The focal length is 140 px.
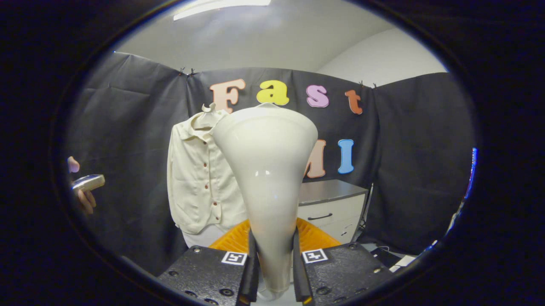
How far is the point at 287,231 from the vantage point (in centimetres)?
9.8

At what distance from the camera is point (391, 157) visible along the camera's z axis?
0.898m

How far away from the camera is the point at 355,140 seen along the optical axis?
1.002 metres

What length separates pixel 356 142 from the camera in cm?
100.4

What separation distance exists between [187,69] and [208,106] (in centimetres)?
53.2

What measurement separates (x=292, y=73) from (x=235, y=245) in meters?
1.182

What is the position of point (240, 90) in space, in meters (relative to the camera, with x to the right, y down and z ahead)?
(-0.254, -0.551, 0.846)

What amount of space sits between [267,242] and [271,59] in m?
2.330

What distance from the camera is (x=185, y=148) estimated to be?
1.664 feet

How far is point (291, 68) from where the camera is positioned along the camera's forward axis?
5.899 feet

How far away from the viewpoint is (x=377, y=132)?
1.018m

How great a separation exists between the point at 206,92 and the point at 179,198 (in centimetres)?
83.5

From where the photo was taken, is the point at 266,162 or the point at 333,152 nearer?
the point at 266,162

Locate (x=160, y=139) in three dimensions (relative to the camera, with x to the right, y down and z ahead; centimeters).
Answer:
(-66.7, -12.9, 58.6)

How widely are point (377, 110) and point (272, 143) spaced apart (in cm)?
142.4

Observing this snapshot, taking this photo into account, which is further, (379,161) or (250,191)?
(379,161)

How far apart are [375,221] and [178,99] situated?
2096 mm

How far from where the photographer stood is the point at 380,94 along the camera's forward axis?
920 mm

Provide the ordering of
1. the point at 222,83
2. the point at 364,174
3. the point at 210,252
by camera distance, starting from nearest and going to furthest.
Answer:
the point at 210,252 → the point at 222,83 → the point at 364,174

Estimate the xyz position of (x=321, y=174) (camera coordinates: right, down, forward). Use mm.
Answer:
(332, 130, 983)

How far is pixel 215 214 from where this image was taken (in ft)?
1.600

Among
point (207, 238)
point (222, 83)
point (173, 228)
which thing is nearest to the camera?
point (207, 238)

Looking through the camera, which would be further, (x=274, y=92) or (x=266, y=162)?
(x=274, y=92)
